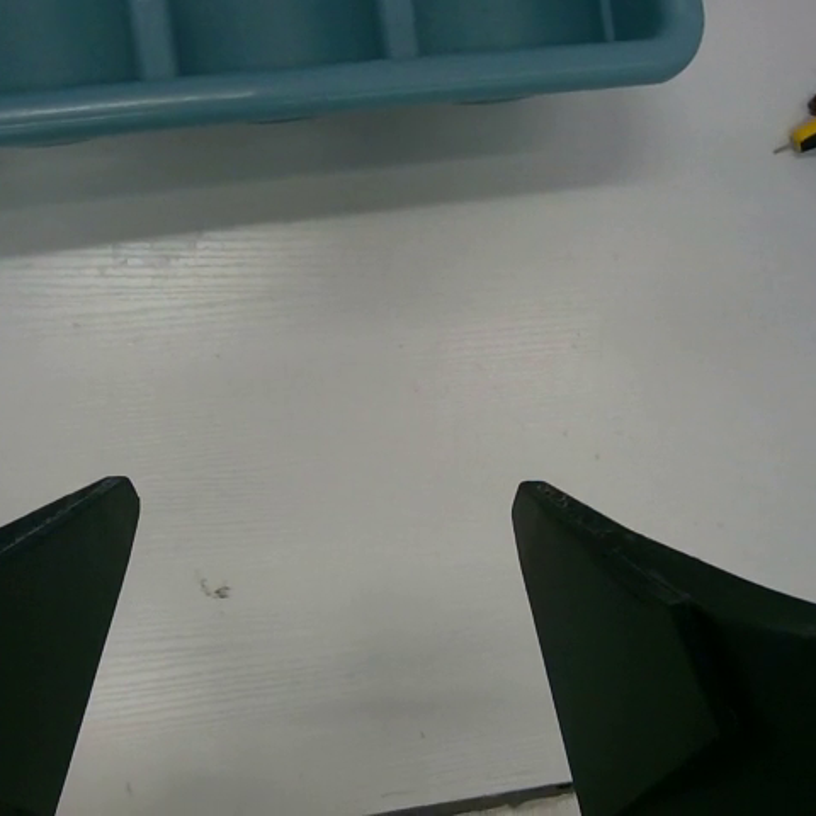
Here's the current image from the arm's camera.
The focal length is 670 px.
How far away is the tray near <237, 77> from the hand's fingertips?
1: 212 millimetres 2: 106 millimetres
1
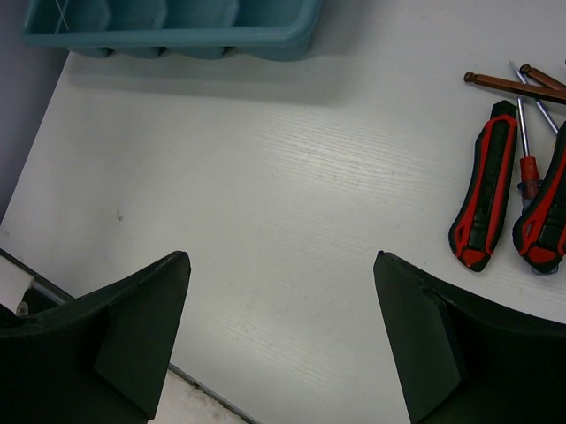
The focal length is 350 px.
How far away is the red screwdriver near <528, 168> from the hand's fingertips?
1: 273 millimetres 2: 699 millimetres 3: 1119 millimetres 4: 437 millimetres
1
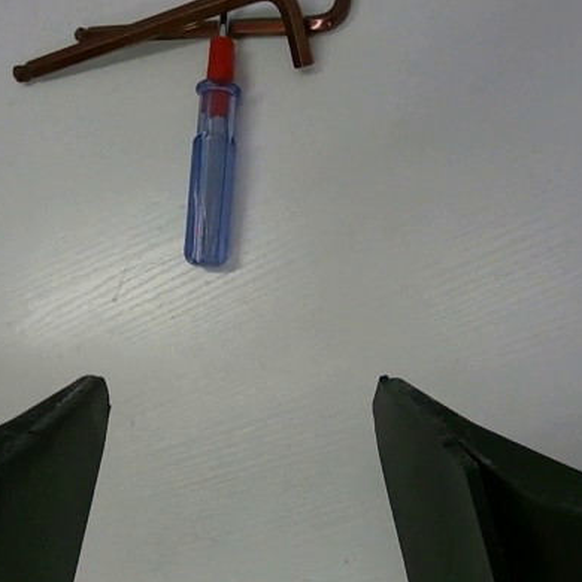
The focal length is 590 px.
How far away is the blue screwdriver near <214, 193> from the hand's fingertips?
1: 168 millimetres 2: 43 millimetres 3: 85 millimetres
1
